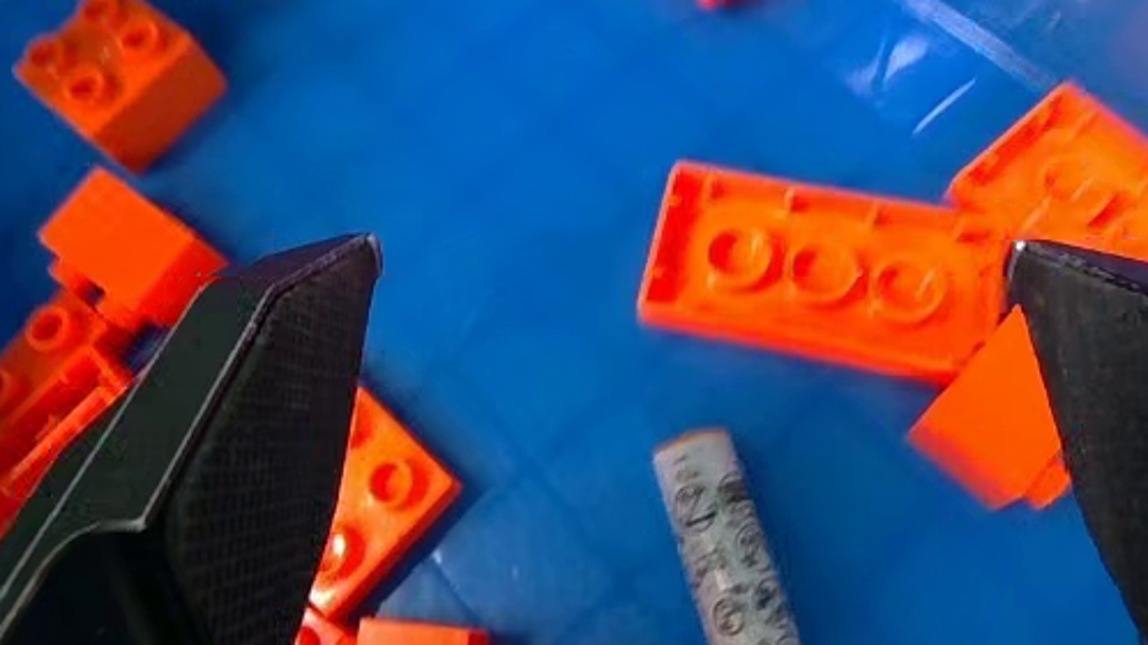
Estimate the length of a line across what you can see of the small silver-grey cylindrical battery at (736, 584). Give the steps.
Actual span ≈ 1.4 cm
Opposite edges: (694, 599), (777, 571)
Span in the image = sqrt((777 - 694)^2 + (599 - 571)^2) = 88 px
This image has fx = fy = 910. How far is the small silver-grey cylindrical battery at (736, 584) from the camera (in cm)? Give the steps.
Distance from the camera = focal length * actual span / span in the image = 910 * 1.4 / 88 = 14.5 cm
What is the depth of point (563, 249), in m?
0.18
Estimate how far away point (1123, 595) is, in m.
0.08
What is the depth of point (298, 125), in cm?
20.9
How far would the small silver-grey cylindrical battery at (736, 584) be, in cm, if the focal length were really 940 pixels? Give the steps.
Distance from the camera = focal length * actual span / span in the image = 940 * 1.4 / 88 = 15.0 cm
